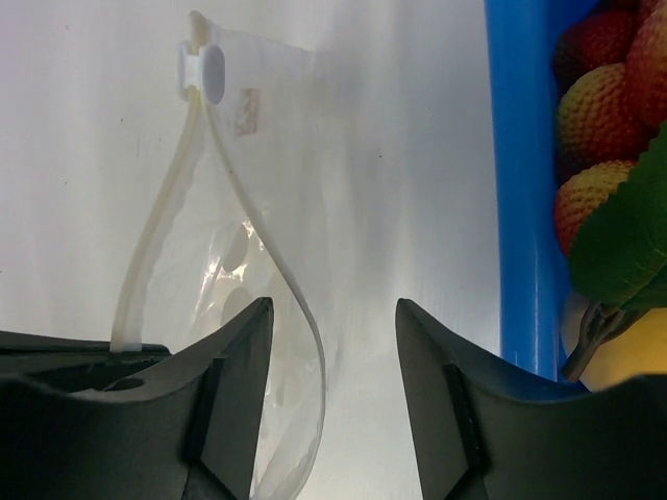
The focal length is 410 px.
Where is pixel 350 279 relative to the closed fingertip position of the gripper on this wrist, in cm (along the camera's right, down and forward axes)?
(1.1, -0.1, 15.2)

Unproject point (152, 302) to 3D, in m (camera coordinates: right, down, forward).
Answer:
(-0.176, 0.046, 0.386)

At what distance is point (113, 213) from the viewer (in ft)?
1.279

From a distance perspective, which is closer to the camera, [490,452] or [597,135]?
[490,452]

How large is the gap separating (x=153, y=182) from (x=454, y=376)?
35.0 cm

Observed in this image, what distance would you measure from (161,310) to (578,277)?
1.176ft

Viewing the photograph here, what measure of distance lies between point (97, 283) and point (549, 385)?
17.56 inches

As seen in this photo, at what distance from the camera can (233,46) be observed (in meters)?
0.309

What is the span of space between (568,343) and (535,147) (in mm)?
90

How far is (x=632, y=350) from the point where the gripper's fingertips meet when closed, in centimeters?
12.8

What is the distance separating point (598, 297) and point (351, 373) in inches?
8.60

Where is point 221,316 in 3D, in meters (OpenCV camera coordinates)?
(-0.101, 0.054, 0.354)

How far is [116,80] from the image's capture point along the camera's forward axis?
362 millimetres

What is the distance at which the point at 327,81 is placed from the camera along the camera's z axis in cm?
28.5

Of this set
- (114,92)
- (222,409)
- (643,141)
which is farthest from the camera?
(114,92)

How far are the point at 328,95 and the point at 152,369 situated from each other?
245mm

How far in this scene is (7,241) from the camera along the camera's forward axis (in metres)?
0.467

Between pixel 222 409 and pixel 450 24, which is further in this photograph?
pixel 450 24

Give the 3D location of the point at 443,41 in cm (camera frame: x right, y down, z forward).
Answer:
(6.6, -13.2, 25.1)

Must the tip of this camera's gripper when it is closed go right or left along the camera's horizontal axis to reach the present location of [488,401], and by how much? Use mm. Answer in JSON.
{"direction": "right", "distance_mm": 25}

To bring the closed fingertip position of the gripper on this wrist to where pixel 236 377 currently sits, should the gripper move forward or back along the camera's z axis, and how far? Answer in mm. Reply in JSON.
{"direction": "back", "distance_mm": 52}

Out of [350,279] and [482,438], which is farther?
[350,279]

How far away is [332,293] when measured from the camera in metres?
0.309

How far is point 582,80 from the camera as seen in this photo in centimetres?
12.9

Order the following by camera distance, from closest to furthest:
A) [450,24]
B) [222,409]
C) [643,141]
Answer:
1. [222,409]
2. [643,141]
3. [450,24]

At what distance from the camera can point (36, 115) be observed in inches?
16.24

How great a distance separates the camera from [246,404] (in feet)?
0.353
